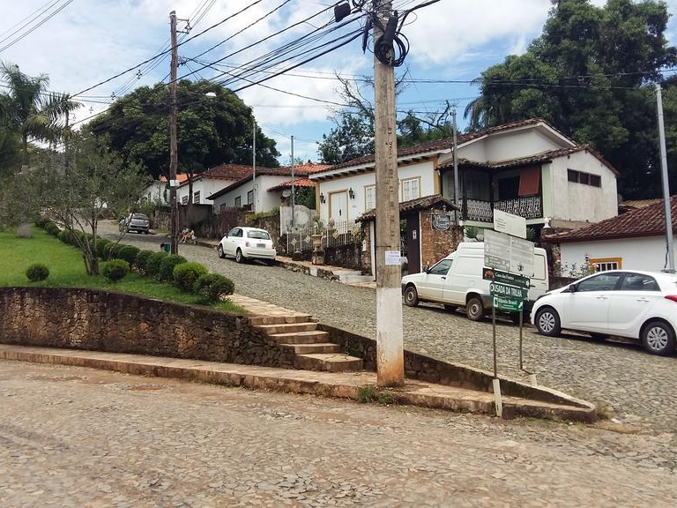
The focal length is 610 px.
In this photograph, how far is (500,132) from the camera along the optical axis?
98.3ft

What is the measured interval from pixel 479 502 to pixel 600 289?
937 centimetres

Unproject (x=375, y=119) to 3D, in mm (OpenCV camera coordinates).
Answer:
(541, -1952, 8918)

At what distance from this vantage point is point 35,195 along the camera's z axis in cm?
1696

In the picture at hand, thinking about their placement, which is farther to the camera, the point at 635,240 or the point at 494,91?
the point at 494,91

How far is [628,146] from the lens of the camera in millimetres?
38325

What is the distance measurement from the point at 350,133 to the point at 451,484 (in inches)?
1669

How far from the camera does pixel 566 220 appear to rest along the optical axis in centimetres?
2862

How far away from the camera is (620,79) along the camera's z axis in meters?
37.9

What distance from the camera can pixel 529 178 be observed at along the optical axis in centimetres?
2867

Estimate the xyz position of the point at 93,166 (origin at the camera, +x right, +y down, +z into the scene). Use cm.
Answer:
(-708, -254, 1746)

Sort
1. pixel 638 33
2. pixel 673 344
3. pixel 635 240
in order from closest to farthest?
pixel 673 344
pixel 635 240
pixel 638 33

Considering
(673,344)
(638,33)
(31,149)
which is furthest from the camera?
(638,33)

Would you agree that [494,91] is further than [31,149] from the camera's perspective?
Yes

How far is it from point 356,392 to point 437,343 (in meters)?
3.18

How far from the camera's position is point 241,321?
11781mm

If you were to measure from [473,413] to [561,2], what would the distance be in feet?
123

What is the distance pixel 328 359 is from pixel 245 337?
1985 mm

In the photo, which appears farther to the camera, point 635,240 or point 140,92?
point 140,92

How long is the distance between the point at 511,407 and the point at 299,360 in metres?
4.27

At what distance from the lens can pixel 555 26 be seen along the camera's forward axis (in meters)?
37.9

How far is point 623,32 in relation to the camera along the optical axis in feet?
122

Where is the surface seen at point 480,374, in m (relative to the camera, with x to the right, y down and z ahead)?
(1.95, 1.65, 8.49)
